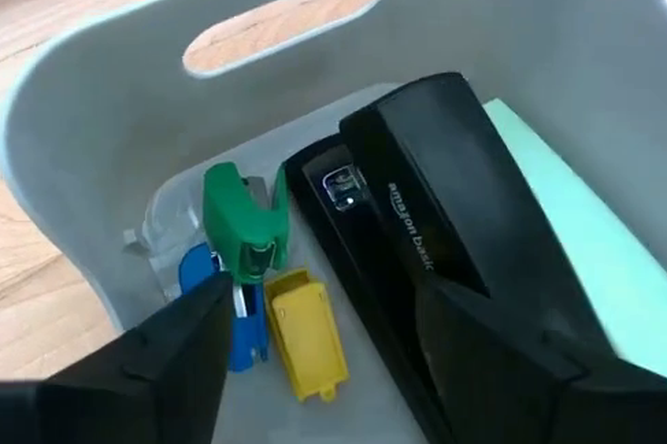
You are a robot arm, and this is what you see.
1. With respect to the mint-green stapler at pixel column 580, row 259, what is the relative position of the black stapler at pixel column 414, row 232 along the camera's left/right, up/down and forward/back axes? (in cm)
left: 4.5, up: 0.7, back: 0.8
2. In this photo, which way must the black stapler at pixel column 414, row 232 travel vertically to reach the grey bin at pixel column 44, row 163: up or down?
up
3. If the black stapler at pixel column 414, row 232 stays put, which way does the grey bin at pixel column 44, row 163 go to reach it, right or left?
right
